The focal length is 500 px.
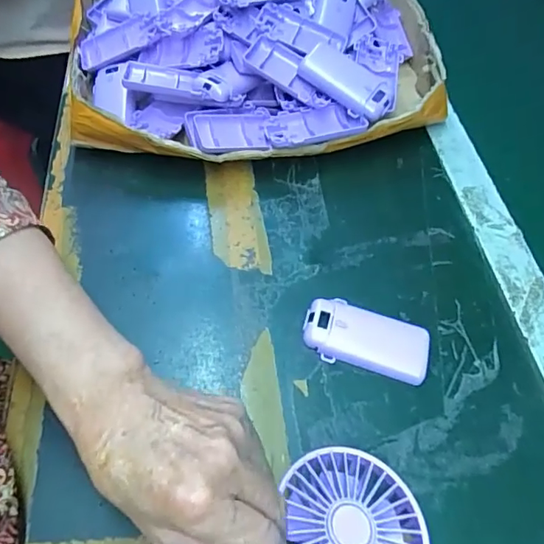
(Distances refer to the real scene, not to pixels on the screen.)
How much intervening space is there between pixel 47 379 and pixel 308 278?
228 mm

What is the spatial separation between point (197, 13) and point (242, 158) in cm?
18.0

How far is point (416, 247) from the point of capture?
18.26 inches

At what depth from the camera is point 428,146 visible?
520 mm

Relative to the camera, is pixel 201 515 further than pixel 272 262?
No

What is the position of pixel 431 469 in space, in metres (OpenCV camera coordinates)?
(0.106, 0.128, 0.379)

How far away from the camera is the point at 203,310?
420 millimetres

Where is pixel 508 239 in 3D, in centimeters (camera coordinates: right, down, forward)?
(21.1, -3.4, 46.6)

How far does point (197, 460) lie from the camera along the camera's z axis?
0.250 meters

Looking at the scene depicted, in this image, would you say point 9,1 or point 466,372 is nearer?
point 466,372

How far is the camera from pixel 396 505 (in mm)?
328

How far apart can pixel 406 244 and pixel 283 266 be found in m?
0.116

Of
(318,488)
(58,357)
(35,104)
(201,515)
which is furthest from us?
(35,104)

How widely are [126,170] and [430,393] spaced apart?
0.336 meters

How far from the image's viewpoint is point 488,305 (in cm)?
44.0

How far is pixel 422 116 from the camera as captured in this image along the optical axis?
48.1cm

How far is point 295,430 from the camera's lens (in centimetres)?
38.5

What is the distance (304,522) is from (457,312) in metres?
0.212

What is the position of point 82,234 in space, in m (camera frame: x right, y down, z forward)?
(-0.174, -0.036, 0.445)

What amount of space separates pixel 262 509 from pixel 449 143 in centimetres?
41.0

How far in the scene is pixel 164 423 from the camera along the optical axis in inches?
10.44

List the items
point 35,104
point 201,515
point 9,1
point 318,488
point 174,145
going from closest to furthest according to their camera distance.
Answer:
point 201,515, point 318,488, point 174,145, point 9,1, point 35,104

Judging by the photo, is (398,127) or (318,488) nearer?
(318,488)
